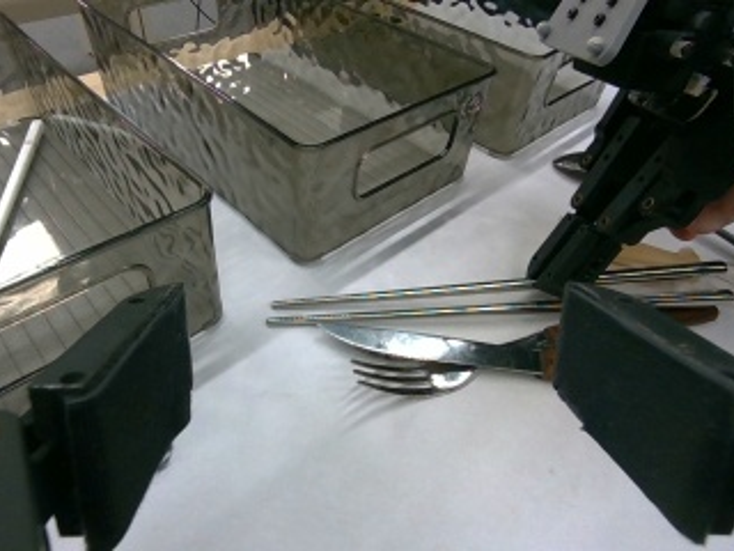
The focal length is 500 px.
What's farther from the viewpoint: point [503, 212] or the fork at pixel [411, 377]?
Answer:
Point [503, 212] is the farther one.
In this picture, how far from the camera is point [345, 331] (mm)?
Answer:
Point [345, 331] sits about 242 millimeters away.
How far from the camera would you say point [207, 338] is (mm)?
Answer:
The depth is 238 millimeters.
